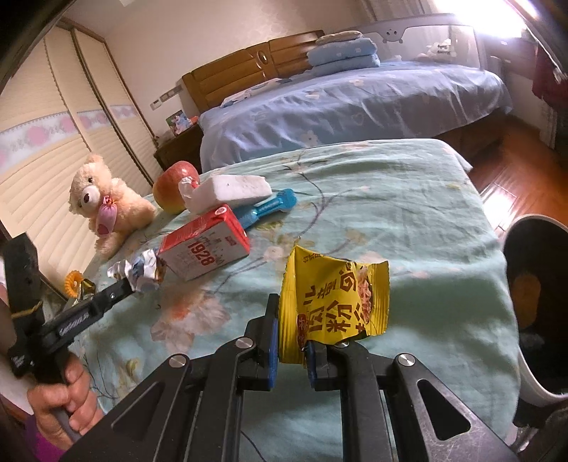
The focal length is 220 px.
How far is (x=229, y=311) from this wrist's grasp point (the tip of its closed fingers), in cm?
6.7

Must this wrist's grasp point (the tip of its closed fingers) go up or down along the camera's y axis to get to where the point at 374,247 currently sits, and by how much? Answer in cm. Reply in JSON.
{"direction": "up", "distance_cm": 3.3}

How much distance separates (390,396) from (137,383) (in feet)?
0.721

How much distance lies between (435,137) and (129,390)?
96.8cm

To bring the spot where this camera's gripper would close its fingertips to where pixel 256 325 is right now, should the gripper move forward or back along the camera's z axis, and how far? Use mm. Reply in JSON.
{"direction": "back", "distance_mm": 48}

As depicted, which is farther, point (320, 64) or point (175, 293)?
point (320, 64)

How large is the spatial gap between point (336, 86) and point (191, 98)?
2.037 meters

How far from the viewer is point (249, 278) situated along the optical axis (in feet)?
0.620

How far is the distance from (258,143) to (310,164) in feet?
0.689

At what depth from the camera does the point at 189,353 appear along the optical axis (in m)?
0.154

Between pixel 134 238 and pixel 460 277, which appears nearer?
pixel 460 277

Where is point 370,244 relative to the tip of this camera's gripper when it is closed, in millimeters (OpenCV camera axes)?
(65, -36, 37)

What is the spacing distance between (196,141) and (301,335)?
7.090 ft

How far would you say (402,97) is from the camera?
457mm

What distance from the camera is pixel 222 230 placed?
7.12 inches

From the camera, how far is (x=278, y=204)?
23.6cm

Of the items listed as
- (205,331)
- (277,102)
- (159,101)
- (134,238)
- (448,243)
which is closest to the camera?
(448,243)

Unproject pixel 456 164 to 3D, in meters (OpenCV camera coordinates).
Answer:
(0.202, -0.095, 0.191)

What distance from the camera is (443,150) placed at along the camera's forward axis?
0.213 m

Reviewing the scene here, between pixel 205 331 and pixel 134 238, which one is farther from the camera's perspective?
pixel 134 238

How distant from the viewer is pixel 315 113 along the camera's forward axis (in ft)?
1.449

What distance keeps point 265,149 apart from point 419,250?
1.260 ft

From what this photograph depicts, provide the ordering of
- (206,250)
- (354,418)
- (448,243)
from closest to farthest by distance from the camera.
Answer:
(354,418) → (448,243) → (206,250)

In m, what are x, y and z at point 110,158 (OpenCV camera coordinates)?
(-1.102, -0.531, 0.953)

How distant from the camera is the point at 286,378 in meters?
0.119

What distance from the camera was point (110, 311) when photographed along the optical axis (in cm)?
24.0

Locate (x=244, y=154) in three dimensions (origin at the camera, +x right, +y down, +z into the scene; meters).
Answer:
(-0.091, -0.189, 0.432)
